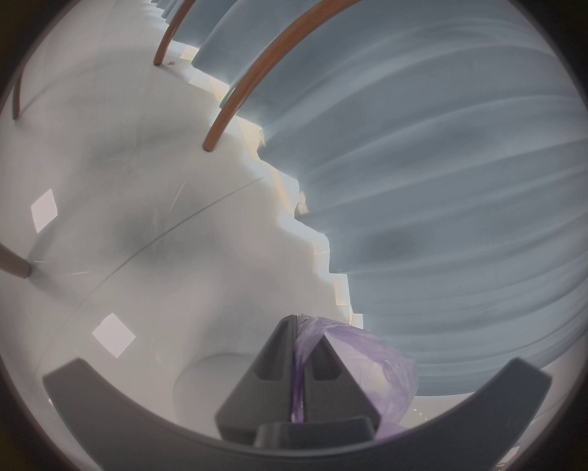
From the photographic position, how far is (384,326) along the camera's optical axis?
54.5 centimetres

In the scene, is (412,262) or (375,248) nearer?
(412,262)

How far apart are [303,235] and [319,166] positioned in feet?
0.699

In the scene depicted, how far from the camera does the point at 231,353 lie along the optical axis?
9.73 inches

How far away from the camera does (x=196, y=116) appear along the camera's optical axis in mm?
293

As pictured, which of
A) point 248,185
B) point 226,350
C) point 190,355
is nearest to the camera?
point 190,355

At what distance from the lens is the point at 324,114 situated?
262 millimetres

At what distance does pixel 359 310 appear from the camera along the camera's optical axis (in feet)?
1.818

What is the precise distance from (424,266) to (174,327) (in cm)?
62.6

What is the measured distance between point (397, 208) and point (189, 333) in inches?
19.39

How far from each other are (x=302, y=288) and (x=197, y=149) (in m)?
0.438

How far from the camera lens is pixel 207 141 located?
0.933 feet

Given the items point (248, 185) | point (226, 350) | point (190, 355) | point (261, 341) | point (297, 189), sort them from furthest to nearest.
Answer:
point (297, 189)
point (248, 185)
point (261, 341)
point (226, 350)
point (190, 355)

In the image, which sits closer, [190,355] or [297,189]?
[190,355]

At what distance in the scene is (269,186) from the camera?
17.23 inches

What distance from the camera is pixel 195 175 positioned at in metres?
0.278

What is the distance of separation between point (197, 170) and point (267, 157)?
171 millimetres

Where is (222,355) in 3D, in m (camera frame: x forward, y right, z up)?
(0.232, -0.131, -0.220)

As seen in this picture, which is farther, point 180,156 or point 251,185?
point 251,185

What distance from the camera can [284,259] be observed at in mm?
416

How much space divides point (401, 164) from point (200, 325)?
0.473 metres

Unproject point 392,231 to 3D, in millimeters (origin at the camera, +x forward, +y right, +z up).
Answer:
(389, 267, 9)

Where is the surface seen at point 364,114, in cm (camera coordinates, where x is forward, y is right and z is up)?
(25.1, 14.0, 23.8)
